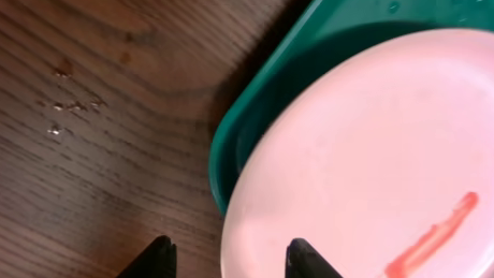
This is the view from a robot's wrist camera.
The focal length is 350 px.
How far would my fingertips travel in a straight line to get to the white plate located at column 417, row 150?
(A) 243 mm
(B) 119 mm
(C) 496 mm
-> (B)
